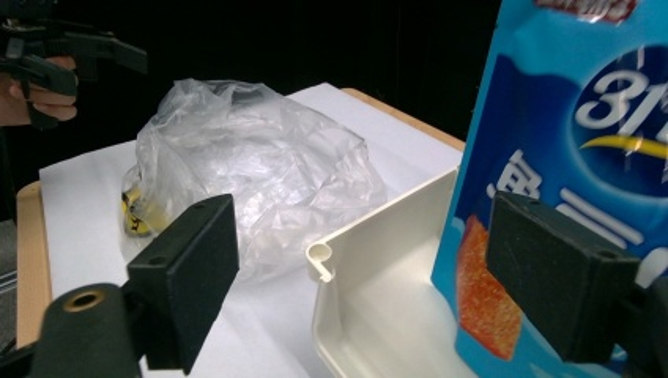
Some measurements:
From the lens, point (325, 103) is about 0.63 m away.
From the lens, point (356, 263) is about 0.29 m away.
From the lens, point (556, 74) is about 0.17 m away.
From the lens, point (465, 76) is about 1.59 m away.
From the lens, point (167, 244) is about 0.07 m away.
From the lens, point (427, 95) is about 1.71 m away.
